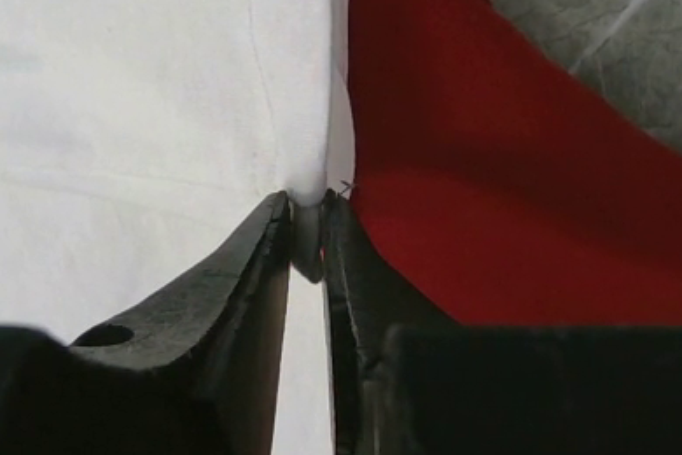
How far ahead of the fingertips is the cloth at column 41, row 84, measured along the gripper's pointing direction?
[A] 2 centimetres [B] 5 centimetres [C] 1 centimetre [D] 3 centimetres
B
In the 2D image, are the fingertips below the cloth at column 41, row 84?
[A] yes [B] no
A
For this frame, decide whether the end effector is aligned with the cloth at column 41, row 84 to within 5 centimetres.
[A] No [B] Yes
A
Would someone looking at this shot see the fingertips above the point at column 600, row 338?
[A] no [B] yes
B
